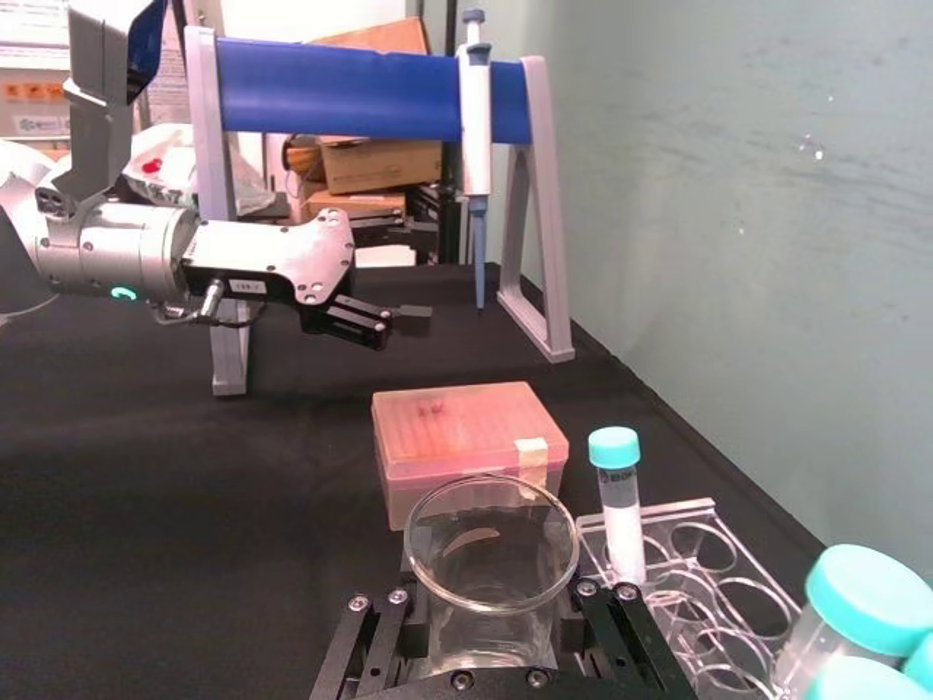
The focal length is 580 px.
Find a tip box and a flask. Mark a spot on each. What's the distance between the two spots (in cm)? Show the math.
Tip box: at (464, 445), depth: about 35.8 cm
Flask: at (492, 560), depth: about 15.4 cm
Gap in the image plane: about 0.8 cm
Depth gap = 35.8 - 15.4 = 20.4 cm
Total distance = sqrt(gap in the image plane^2 + depth gap^2) = sqrt(0.8^2 + 20.4^2) = 20.4 cm
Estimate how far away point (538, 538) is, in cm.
15.1
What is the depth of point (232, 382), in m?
0.476
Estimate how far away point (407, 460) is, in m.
0.342
